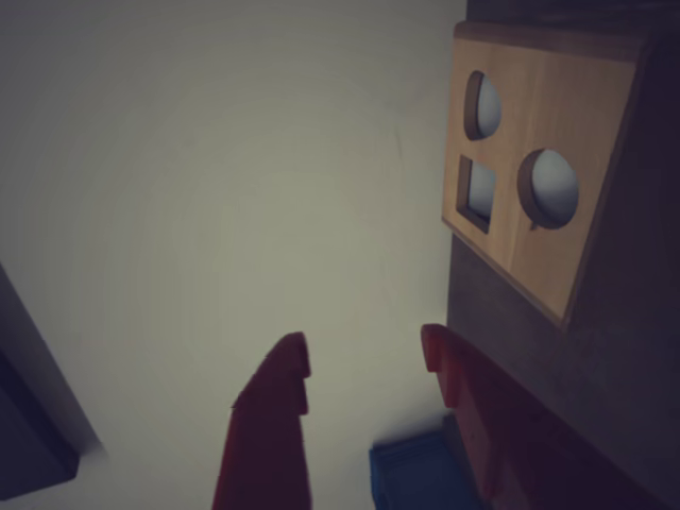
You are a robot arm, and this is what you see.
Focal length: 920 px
| Distance (the wooden box @ <536, 158>, the spot at <479, 105>) | 59mm |
| more distant of the wooden box @ <536, 158> / the spot at <100, 347> | The spot at <100, 347> |
| the spot at <564, 199>/the spot at <351, 151> farther from lens | The spot at <351, 151> |
